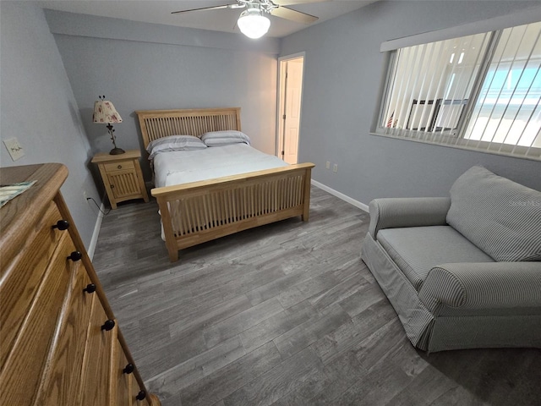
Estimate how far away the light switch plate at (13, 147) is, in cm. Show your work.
Edge pixels: (7, 138), (19, 159)
Actual span ≈ 14.6 cm
Apparent span = sqrt((19 - 7)^2 + (159 - 138)^2) = 24 px
Focal length ≈ 230 px
Distance = focal length * actual span / apparent span = 230 * 14.6 / 24 = 139.9 cm
